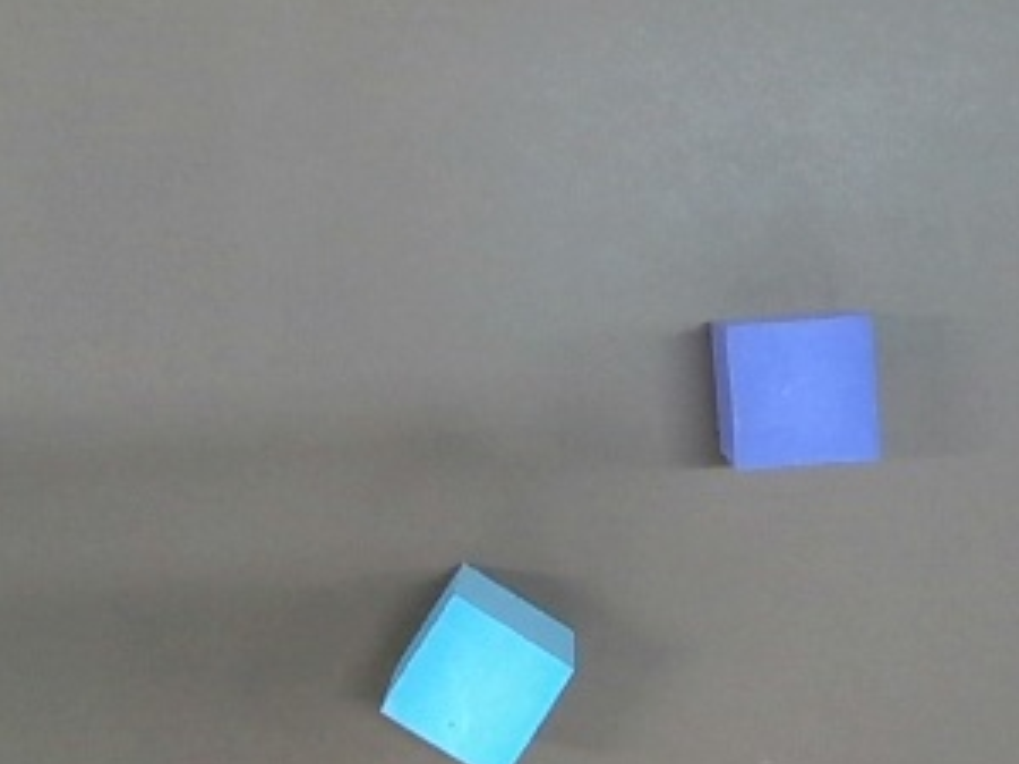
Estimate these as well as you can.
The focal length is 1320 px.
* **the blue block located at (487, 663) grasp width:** 61 mm
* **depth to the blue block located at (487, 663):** 544 mm
